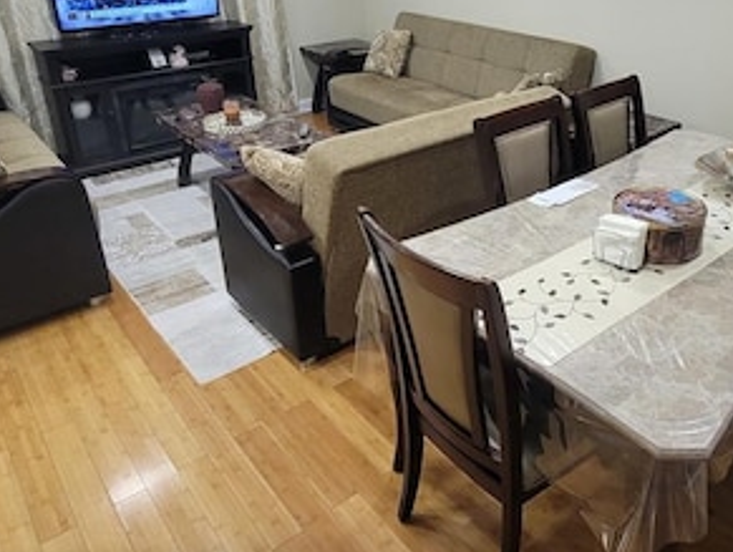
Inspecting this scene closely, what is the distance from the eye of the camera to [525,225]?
1862mm

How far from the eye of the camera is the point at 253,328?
115 inches

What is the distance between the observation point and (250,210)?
264cm

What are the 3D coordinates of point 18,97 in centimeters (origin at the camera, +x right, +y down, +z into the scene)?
(-227, -126, 473)

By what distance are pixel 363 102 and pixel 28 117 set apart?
7.40 ft

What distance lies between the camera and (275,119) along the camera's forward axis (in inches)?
157

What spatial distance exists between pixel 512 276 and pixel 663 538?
2.17ft

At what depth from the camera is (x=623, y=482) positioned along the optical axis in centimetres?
135

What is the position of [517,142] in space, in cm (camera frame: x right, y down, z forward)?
(55, -49, 221)

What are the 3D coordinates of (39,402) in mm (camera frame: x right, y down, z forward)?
(-1127, 411, 2709)

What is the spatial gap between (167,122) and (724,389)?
3.65 meters

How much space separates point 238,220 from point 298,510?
1.12 meters

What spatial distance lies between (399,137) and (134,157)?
3.04m

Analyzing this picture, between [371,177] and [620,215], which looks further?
[371,177]

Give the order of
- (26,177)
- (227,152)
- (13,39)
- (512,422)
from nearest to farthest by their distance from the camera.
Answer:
(512,422) < (26,177) < (227,152) < (13,39)

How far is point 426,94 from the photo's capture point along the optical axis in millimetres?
4523

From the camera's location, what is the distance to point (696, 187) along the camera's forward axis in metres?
2.00

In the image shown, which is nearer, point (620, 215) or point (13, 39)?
point (620, 215)

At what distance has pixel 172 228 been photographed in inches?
153

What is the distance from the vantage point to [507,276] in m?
1.63

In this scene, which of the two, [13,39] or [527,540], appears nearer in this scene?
[527,540]

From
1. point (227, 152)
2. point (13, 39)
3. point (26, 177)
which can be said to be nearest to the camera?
point (26, 177)

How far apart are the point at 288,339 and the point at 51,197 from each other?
114cm
